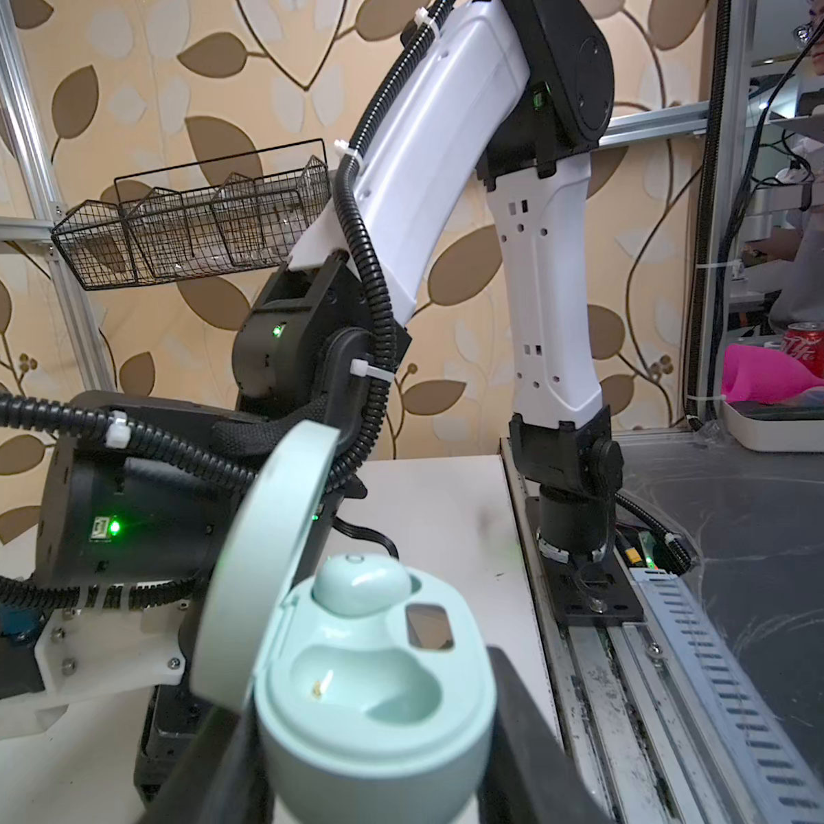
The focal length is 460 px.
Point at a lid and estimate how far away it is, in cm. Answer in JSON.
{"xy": [220, 645], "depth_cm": 6.6}
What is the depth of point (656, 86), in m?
0.61
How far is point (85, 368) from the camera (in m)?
0.84
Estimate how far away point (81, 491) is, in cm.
15.8
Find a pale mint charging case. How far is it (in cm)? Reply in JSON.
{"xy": [357, 656], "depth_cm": 7.6}
